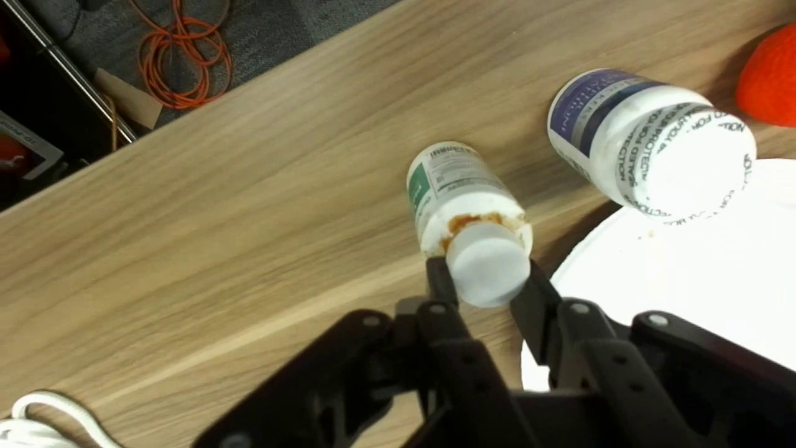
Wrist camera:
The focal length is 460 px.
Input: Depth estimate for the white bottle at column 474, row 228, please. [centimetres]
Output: about 15.7 centimetres
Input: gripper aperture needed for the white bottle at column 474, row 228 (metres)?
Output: about 0.039 metres
